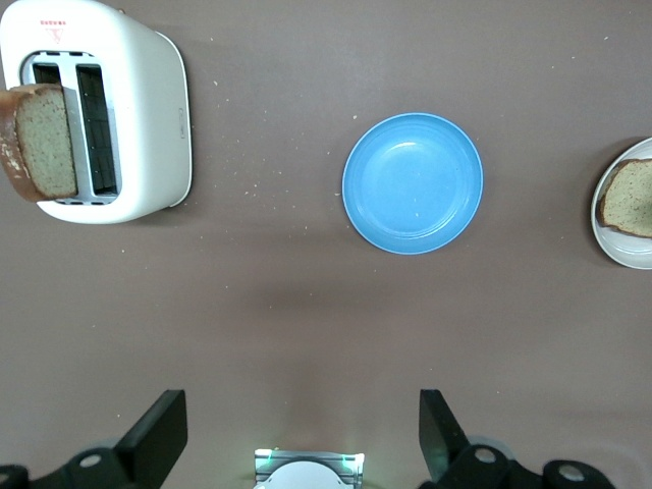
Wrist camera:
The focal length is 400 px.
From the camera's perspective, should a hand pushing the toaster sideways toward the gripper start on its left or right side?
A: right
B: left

B

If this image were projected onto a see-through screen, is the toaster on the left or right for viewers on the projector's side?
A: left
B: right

A

